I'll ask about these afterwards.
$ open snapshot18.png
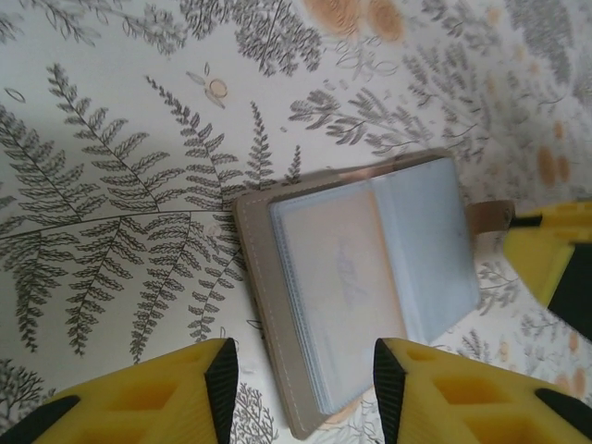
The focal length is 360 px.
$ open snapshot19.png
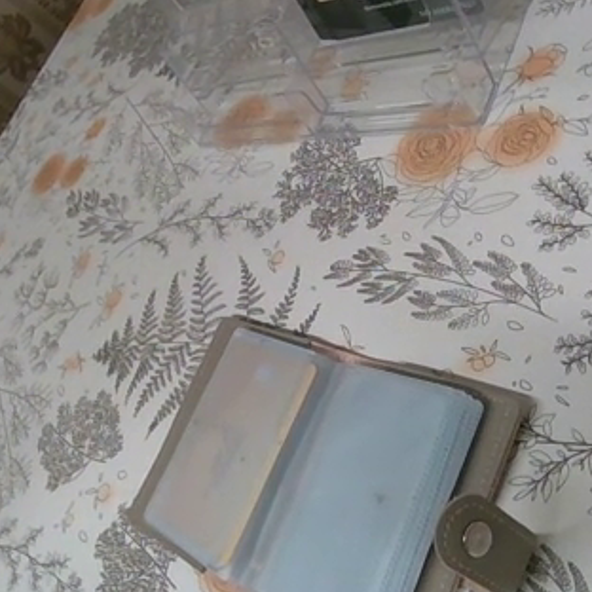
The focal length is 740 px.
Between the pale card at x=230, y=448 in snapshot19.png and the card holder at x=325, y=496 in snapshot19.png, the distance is 5.4cm.
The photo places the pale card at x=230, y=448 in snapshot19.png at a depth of 30.7cm.
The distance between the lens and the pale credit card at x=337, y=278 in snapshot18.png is 16.1cm.
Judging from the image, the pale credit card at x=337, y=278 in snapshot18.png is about 9.3cm long.
